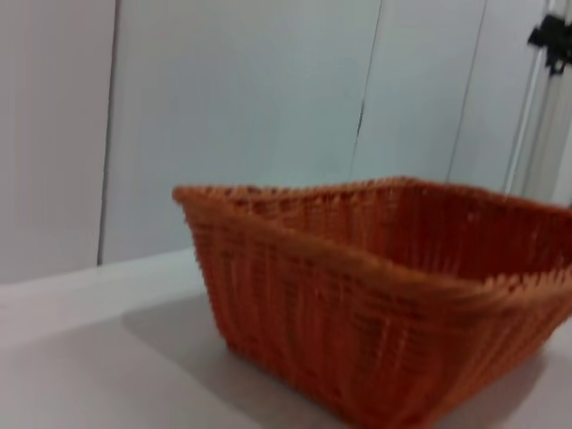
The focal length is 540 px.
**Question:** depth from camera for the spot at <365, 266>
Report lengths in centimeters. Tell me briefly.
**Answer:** The distance between the lens and the spot at <365, 266> is 30.5 centimeters.

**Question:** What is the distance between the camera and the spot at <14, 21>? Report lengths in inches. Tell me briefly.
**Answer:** From the lens, the spot at <14, 21> is about 16.7 inches away.

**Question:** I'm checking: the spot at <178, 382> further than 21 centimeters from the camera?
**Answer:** Yes

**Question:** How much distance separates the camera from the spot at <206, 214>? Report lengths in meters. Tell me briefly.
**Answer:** The spot at <206, 214> is at a depth of 0.386 meters.

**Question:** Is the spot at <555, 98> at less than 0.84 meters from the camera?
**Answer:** No

